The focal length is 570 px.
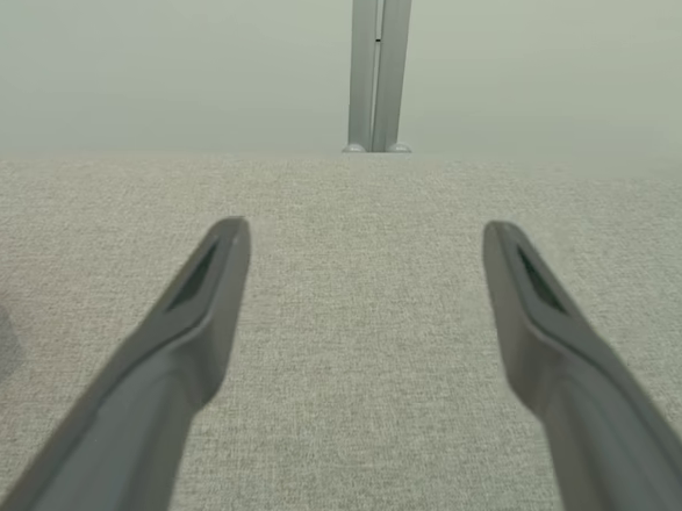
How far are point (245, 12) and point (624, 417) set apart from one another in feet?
2.415

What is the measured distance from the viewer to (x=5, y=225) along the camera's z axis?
14.65 inches

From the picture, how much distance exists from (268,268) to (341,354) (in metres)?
0.079

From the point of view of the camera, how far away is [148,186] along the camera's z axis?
41.8 centimetres

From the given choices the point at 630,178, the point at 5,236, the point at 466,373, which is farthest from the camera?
the point at 630,178

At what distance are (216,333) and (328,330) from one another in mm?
214

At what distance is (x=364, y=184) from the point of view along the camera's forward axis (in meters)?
0.429

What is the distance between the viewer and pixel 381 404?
25.8cm

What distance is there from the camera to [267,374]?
270 millimetres

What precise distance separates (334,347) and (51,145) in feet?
2.207

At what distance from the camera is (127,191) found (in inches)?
16.33

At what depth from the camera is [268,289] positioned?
317 millimetres

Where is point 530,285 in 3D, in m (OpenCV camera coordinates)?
(0.031, 0.005, 0.092)

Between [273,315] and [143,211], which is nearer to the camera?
[273,315]

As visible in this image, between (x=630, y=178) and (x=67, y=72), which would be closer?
(x=630, y=178)

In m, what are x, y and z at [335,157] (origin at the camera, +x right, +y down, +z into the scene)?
(-0.005, -0.085, 0.483)

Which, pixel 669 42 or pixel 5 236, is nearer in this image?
pixel 5 236

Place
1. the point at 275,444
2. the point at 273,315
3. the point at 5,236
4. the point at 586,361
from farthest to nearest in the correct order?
the point at 5,236 > the point at 273,315 > the point at 275,444 > the point at 586,361

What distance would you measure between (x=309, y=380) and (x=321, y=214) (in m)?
0.148

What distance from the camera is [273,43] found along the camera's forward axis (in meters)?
0.732

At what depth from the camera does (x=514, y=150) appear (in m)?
0.859

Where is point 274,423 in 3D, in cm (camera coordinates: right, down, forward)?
(-2.8, 7.2, 25.0)

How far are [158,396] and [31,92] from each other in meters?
0.810
